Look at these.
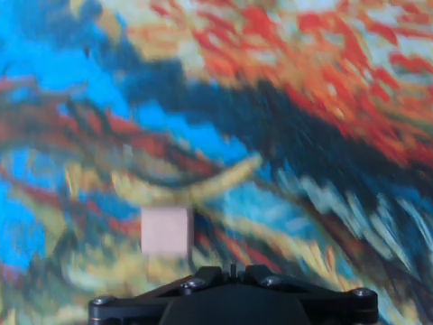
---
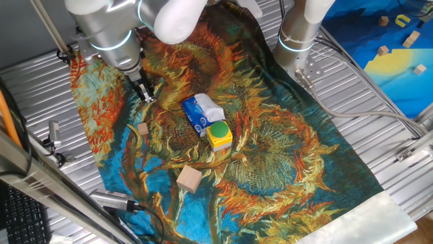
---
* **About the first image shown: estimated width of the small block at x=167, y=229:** 33 mm
